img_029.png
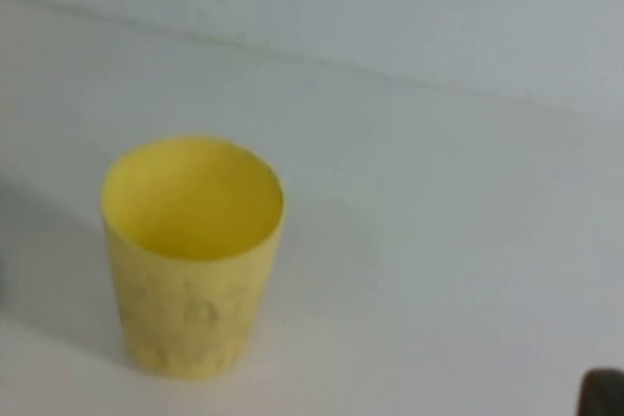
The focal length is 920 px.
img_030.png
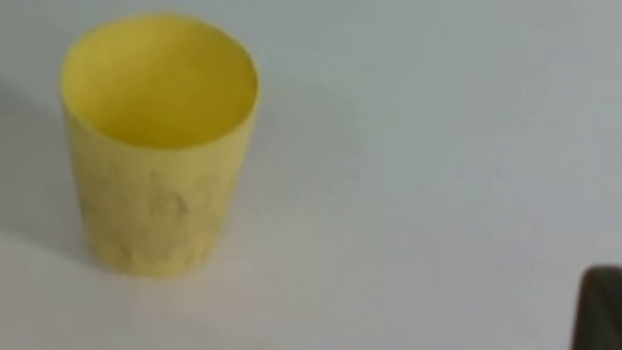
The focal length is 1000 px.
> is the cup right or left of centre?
Left.
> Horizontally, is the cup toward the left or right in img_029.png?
Left.
